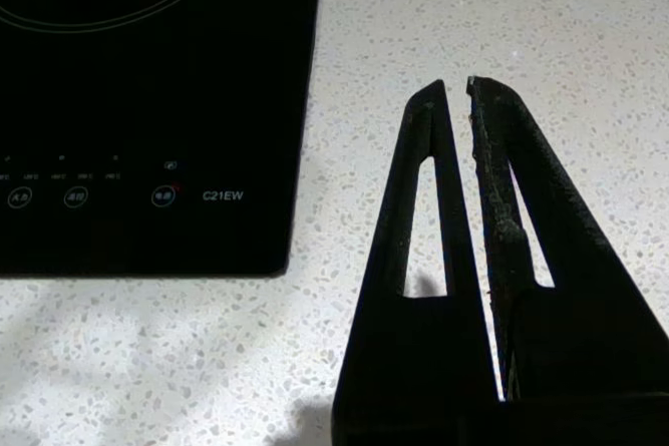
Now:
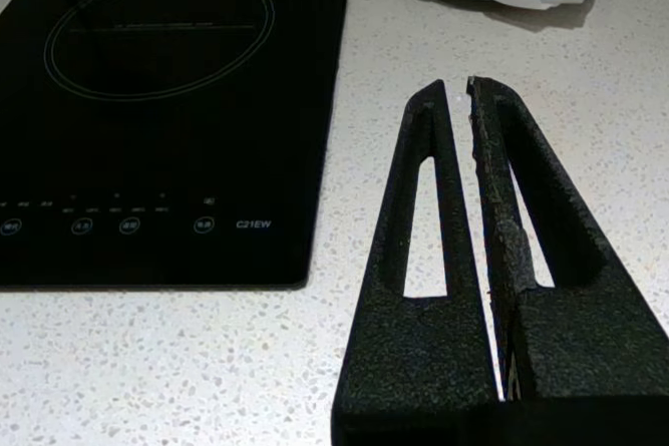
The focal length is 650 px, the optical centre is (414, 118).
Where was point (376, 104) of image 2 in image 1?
[367, 36]
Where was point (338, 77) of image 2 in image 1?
[321, 1]
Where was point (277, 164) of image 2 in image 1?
[249, 117]
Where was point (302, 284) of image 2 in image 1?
[282, 271]
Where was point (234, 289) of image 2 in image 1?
[202, 276]
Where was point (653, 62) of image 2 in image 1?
out of view
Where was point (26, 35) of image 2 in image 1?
out of view
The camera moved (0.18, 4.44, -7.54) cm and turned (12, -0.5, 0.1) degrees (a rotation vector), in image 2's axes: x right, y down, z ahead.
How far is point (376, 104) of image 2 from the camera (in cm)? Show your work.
In image 1: (367, 36)
Lens distortion: small
Corrected for the turn = (367, 36) rotated by (-12, 0.5, -0.1) degrees = (373, 173)
Parallax in y = 173 − 104 = 69 px
Pixels from centre = 173 − 118 = 55 px
Depth = (focal length × move down − pixels from centre × move ahead) / parallax = (650 × 4.44 − 55 × (-7.54)) / 69 = (2886 − (-414.7)) / 69 = 3300.7 / 69 = 47.8 cm
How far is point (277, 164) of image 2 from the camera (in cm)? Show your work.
In image 1: (249, 117)
Lens distortion: small
Corrected for the turn = (249, 117) rotated by (-12, 0.5, -0.1) degrees = (252, 255)
Parallax in y = 255 − 164 = 91 px
Pixels from centre = 255 − 118 = 137 px
Depth = (focal length × move down − pixels from centre × move ahead) / parallax = (650 × 4.44 − 137 × (-7.54)) / 91 = (2886 − (-1032.98)) / 91 = 3918.98 / 91 = 43.1 cm
